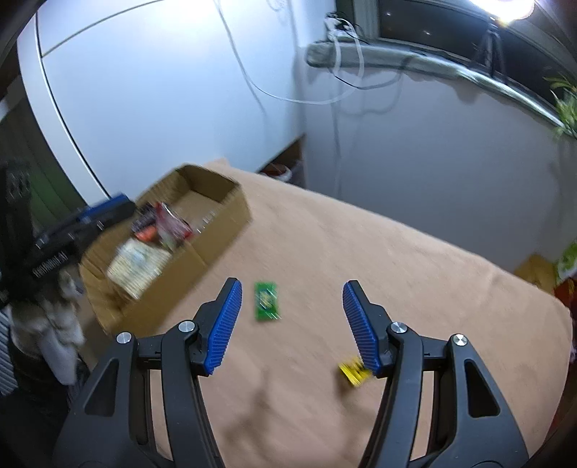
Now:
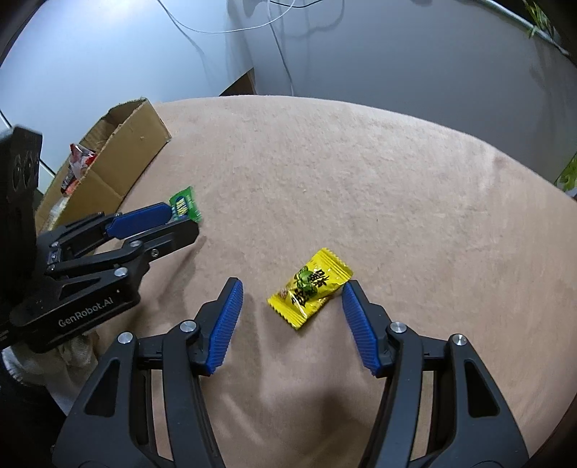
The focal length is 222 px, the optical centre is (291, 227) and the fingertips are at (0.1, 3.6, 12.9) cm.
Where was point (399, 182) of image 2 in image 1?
[424, 300]
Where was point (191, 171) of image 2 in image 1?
[277, 266]
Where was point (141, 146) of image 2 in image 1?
[229, 225]
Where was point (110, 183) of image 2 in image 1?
[202, 255]
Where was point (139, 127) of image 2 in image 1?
[231, 211]
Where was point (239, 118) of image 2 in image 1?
[317, 223]
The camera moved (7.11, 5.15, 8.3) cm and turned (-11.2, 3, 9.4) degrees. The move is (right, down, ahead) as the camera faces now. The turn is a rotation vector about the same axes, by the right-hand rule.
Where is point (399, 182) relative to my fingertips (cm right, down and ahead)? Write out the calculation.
Match in image 1: (424, 300)
Lens distortion: too large to triangulate
Estimated depth ≈ 15.3 cm
Right of the camera ≈ 8.3 cm
Down from the camera ≈ -3.4 cm
From the fingertips = (right, down, depth) − fingertips = (8.3, -3.4, 15.3) − (0.1, 3.6, 12.9) = (8.2, -7.0, 2.4) cm
Between the fingers? no
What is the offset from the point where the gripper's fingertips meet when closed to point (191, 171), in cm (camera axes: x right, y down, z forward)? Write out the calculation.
Match in image 1: (277, 266)
Lens distortion: too large to triangulate
Estimated depth ≈ 19.7 cm
Right of the camera ≈ -9.8 cm
Down from the camera ≈ -5.4 cm
From the fingertips = (right, down, depth) − fingertips = (-9.8, -5.4, 19.7) − (0.1, 3.6, 12.9) = (-9.9, -9.0, 6.8) cm
Between the fingers? no
